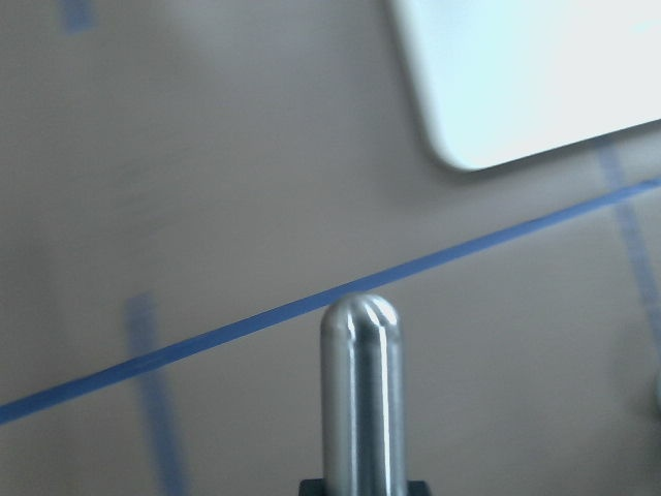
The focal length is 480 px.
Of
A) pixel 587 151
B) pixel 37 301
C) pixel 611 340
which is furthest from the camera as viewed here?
pixel 587 151

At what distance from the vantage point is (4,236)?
0.274 m

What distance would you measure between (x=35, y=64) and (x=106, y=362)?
18.7 centimetres

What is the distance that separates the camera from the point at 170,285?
0.977ft

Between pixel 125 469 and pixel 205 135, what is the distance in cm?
20.8

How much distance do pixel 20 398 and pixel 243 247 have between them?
5.86 inches

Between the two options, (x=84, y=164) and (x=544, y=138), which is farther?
(x=544, y=138)

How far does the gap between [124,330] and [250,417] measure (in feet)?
0.305

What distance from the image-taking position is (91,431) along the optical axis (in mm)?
268

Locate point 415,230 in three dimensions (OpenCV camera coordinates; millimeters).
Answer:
(63, -15, 359)

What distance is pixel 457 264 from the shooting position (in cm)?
36.7

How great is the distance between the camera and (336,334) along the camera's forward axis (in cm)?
14.0

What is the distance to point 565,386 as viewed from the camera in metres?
0.382

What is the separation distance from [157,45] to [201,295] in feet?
0.557

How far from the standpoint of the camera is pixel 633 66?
472 mm

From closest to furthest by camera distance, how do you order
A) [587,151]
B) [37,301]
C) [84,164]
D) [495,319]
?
[37,301] < [84,164] < [495,319] < [587,151]

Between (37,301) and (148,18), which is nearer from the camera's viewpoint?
(37,301)

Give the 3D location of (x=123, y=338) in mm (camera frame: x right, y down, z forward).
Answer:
(-123, 52, 284)

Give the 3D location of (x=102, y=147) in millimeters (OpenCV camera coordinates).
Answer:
(-143, -65, 300)

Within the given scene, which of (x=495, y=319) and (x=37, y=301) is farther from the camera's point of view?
(x=495, y=319)

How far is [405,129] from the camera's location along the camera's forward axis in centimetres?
37.1

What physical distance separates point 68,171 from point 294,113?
0.152m

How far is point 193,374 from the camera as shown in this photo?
0.953 feet
